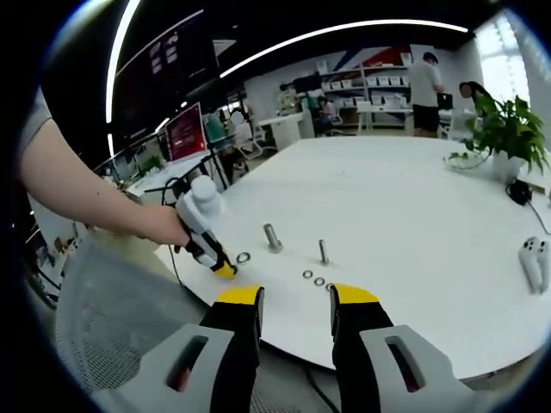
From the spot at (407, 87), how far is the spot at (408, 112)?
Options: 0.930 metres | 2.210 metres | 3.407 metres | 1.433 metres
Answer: 2.210 metres
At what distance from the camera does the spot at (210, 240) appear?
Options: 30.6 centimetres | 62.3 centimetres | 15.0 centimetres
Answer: 30.6 centimetres
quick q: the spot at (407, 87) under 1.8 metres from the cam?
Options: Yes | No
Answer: No
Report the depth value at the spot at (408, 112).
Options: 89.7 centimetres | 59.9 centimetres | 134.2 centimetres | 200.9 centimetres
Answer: 200.9 centimetres
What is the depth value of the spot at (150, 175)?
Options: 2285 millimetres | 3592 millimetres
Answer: 2285 millimetres
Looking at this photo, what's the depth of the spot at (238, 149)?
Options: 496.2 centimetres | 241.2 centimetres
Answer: 241.2 centimetres
